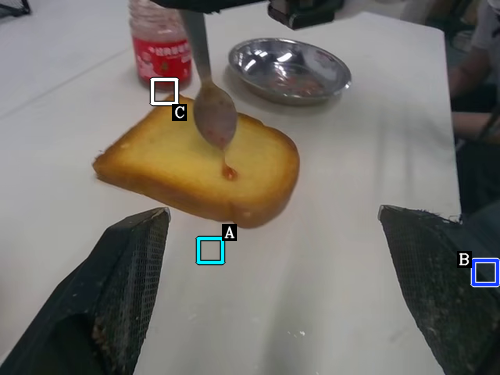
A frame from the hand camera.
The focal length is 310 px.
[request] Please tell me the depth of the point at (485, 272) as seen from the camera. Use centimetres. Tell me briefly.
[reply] The point at (485, 272) sits about 6.0 centimeters away.
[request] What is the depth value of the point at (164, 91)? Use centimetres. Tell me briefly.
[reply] Looks like 32.4 centimeters.
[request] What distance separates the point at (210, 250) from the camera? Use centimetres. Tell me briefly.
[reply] The point at (210, 250) sits about 20.7 centimeters away.
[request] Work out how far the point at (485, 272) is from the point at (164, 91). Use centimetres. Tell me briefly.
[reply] Estimated: 32.0 centimeters.
